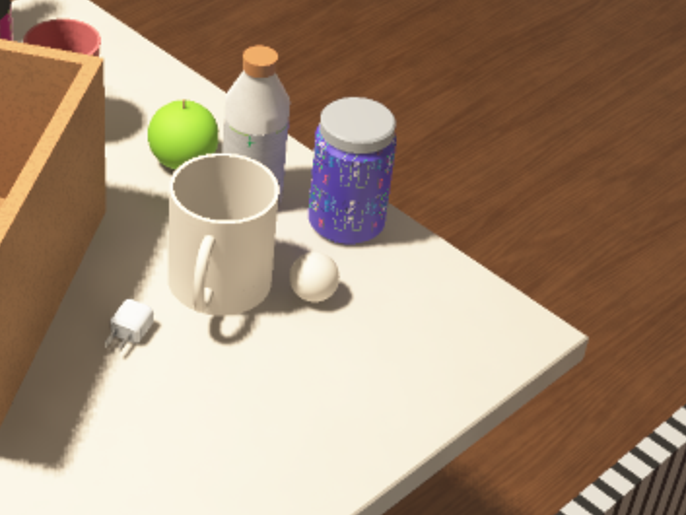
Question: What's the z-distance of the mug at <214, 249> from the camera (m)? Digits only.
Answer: 1.24

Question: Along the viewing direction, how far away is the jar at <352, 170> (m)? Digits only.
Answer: 1.30

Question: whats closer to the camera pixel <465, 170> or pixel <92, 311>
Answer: pixel <92, 311>

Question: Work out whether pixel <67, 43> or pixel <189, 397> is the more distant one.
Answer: pixel <67, 43>

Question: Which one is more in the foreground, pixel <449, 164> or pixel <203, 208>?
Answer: pixel <203, 208>

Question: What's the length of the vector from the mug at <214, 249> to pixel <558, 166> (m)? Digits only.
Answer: 1.53

